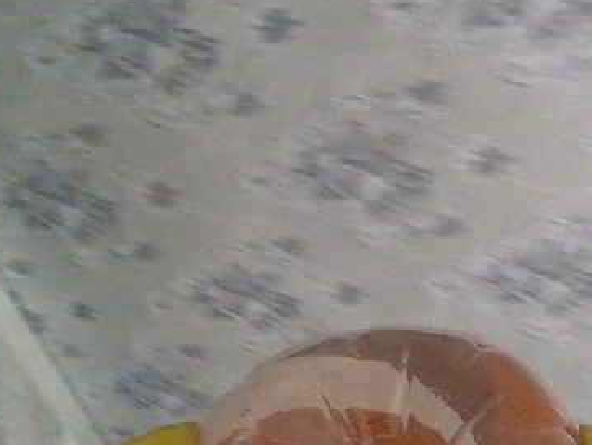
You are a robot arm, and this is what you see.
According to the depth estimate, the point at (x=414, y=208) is 0.242 m from the camera.
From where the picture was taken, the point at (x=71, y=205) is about 0.277 m away.
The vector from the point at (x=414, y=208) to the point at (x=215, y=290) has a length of 0.099 m.
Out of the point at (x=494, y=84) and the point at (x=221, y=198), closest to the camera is the point at (x=494, y=84).
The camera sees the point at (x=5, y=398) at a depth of 0.287 m.
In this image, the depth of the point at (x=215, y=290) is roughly 0.289 m.
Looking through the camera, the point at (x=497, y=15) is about 0.196 m away.
